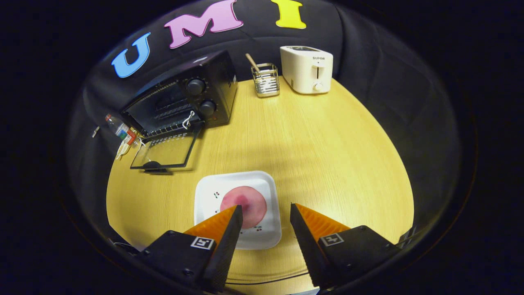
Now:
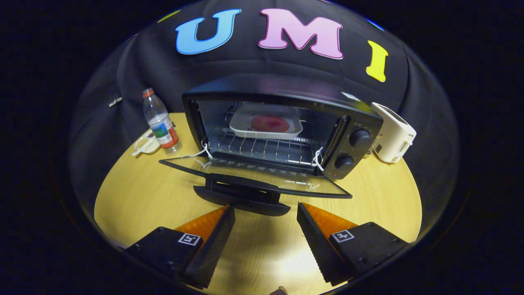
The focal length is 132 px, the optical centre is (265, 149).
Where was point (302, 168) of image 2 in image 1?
[187, 128]
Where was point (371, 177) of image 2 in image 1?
[266, 120]
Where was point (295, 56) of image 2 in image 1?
[201, 41]
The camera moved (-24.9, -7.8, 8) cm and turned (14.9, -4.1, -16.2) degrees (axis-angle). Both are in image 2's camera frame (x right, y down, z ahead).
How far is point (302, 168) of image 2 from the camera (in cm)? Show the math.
In image 1: (187, 128)
Lens distortion: too large to triangulate
Depth by eye ≈ 25.7 cm
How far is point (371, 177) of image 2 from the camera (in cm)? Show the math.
In image 1: (266, 120)
Lens distortion: too large to triangulate
Depth by eye ≈ 26.5 cm
